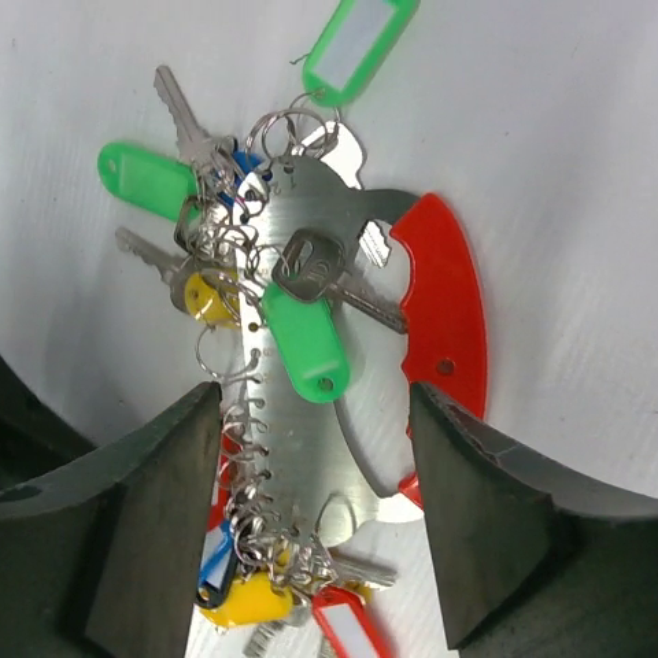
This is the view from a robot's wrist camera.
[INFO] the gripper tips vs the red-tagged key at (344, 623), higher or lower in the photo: higher
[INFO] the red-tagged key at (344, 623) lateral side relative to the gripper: right
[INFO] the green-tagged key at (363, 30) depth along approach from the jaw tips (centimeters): 10
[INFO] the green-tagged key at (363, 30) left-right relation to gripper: right
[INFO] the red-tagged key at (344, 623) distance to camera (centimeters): 23
